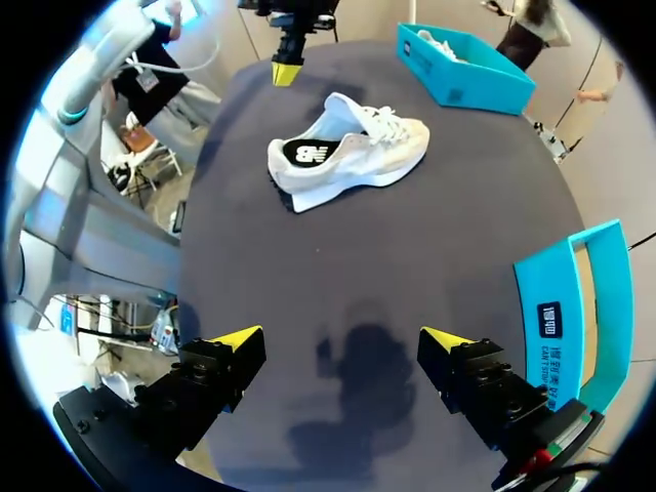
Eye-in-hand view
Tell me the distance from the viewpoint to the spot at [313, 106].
44.4 centimetres

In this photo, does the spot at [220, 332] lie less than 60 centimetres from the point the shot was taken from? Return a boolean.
true

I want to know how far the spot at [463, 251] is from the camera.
30.9 centimetres

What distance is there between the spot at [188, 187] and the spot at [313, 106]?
158.6 centimetres

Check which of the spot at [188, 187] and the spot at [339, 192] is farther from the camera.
the spot at [188, 187]

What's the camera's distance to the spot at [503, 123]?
37.7 centimetres

